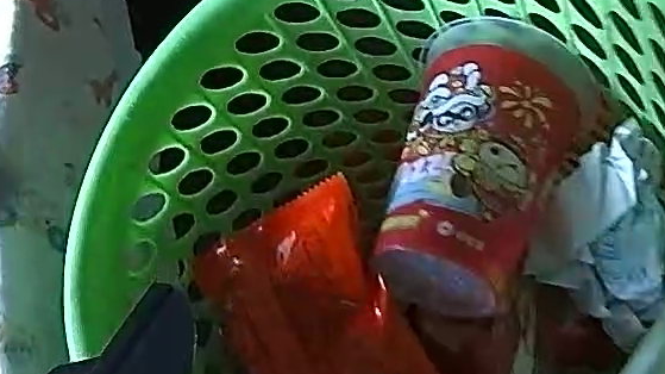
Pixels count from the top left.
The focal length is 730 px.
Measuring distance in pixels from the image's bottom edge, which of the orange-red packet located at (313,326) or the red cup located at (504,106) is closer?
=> the orange-red packet
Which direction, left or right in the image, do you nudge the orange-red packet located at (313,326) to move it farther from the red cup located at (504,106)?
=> left
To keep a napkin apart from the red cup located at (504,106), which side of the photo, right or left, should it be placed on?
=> left
